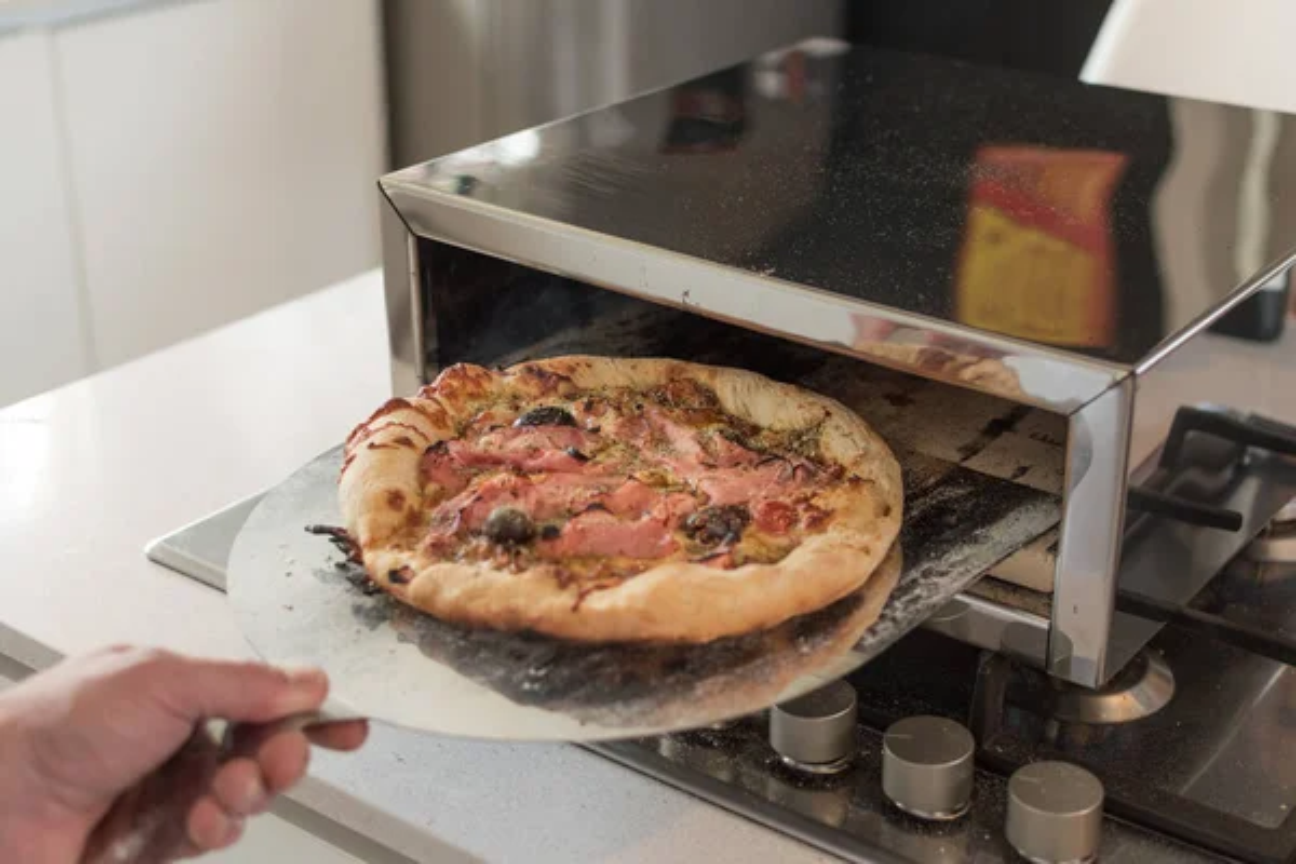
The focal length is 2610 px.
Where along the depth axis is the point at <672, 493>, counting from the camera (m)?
1.34
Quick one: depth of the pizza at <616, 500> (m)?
1.32
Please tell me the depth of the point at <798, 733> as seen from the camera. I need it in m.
1.33
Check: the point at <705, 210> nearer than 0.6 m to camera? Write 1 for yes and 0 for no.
0
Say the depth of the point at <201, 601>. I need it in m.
1.49
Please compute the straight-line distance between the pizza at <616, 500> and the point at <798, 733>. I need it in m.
0.15
